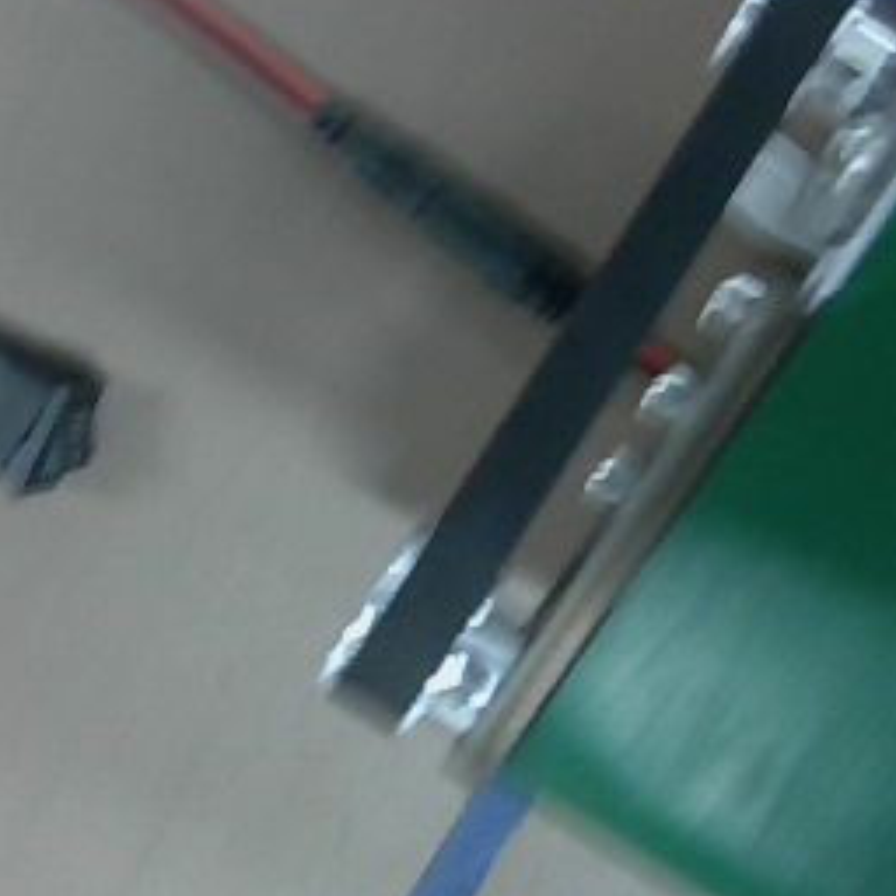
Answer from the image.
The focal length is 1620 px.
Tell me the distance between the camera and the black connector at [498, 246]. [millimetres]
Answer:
268
